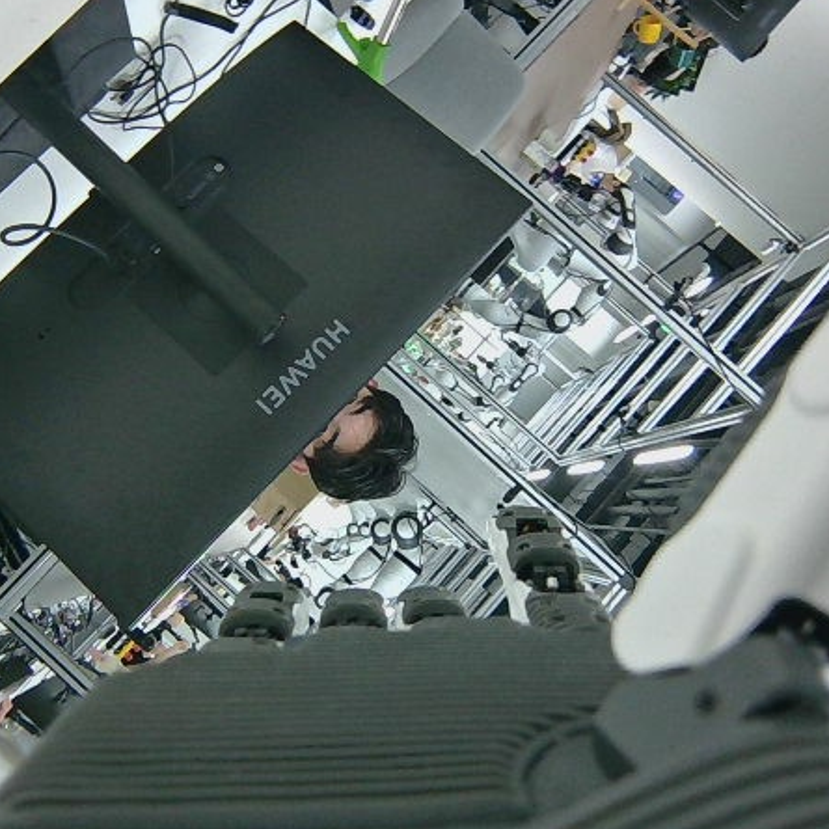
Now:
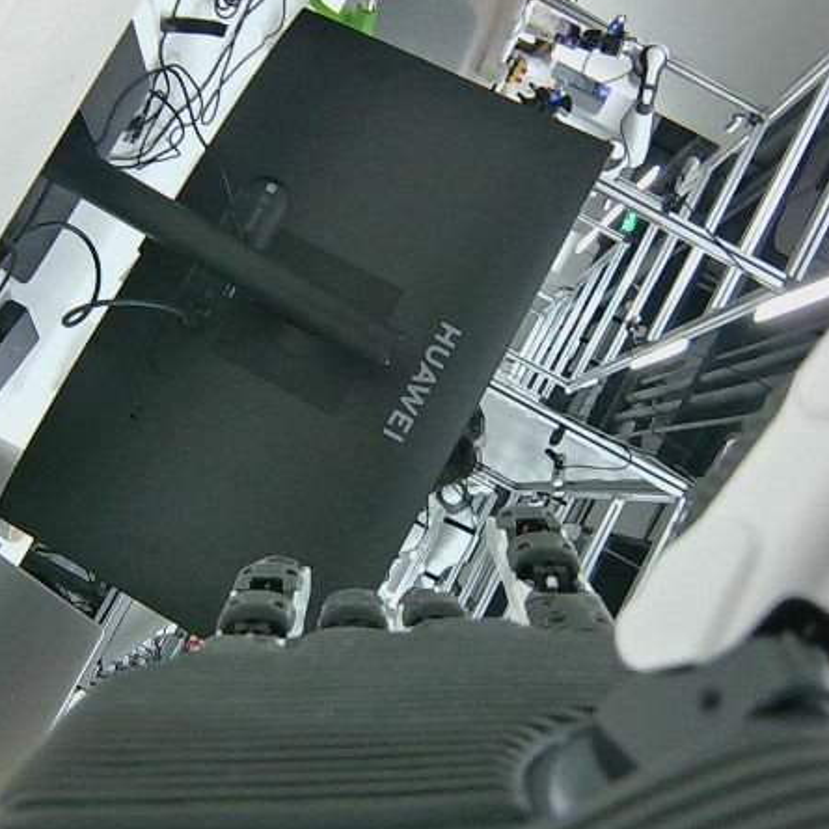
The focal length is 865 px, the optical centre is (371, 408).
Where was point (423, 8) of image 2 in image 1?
[472, 62]
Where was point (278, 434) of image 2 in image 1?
[162, 383]
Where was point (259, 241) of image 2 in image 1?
[195, 211]
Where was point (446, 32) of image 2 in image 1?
[490, 90]
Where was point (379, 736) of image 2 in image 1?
on the gripper
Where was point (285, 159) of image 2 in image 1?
[237, 146]
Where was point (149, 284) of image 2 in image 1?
[88, 225]
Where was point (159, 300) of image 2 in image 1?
[90, 240]
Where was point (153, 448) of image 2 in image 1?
[51, 368]
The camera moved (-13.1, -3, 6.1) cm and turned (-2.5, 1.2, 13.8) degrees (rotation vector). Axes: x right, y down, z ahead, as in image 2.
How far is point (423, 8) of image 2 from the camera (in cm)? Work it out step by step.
In image 1: (472, 62)
Lens distortion: small
With the camera's turn undone = (472, 62) rotated by (2.5, -1.2, -13.8) degrees = (364, 6)
Parallax in x = 364 - 423 = -59 px
Pixels from centre = 364 - 371 = -7 px
Depth = (focal length * move right - pixels from centre * move ahead) / parallax = (865 * (-13.1) - (-7) * 6.1) / (-59) = (-11331.5 - (-42.7)) / (-59) = -11288.8 / (-59) = 191.3 cm
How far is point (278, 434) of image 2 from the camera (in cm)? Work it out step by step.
In image 1: (162, 383)
Lens distortion: small
With the camera's turn undone = (162, 383) rotated by (2.5, -1.2, -13.8) degrees = (138, 398)
Parallax in x = 138 - 278 = -140 px
Pixels from centre = 138 - 371 = -233 px
Depth = (focal length * move right - pixels from centre * move ahead) / parallax = (865 * (-13.1) - (-233) * 6.1) / (-140) = (-11331.5 - (-1421.3)) / (-140) = -9910.2 / (-140) = 70.8 cm
